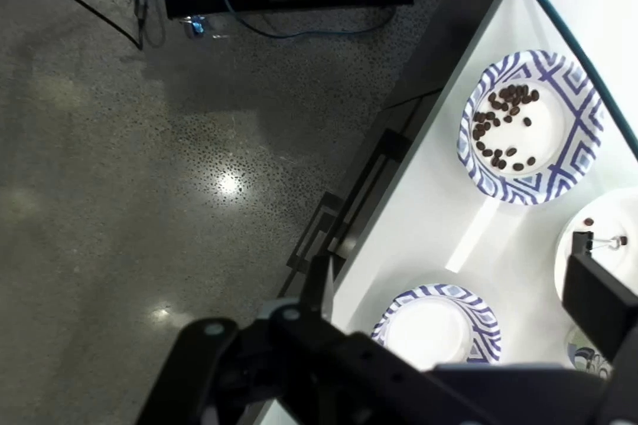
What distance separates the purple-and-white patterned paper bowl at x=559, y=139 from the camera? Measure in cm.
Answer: ~47 cm
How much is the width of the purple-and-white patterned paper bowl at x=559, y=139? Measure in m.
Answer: ~0.15 m
